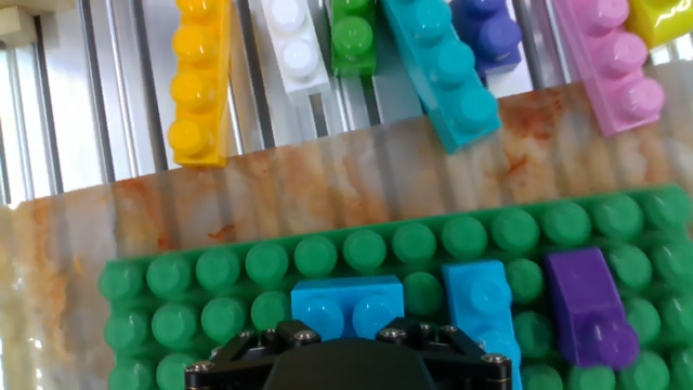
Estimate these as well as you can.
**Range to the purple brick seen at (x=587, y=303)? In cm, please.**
Close to 26.6 cm.

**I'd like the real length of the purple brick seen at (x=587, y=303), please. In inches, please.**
I'd put the purple brick seen at (x=587, y=303) at 2.4 in.

